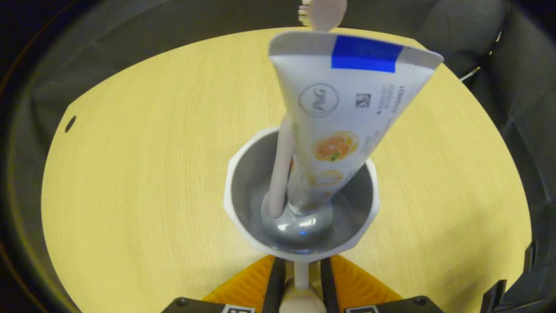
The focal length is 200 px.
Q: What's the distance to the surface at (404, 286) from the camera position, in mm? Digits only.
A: 142
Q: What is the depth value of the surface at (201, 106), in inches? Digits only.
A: 10.7
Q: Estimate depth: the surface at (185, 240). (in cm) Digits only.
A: 18.8
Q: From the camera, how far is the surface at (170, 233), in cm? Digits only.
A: 19.3
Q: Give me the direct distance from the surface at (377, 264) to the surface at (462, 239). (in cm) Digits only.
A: 13.9
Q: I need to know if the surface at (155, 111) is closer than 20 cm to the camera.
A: no
